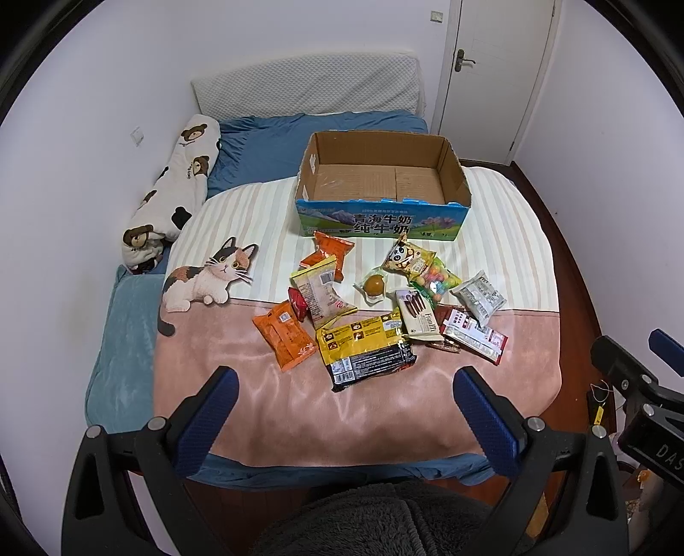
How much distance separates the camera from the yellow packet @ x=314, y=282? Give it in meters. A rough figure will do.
About 0.44 m.

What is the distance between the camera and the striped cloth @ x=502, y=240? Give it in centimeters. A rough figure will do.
About 48 cm.

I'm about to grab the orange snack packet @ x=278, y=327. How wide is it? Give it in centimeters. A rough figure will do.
About 6 cm.

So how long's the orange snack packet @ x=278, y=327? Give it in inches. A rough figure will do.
About 4 in.

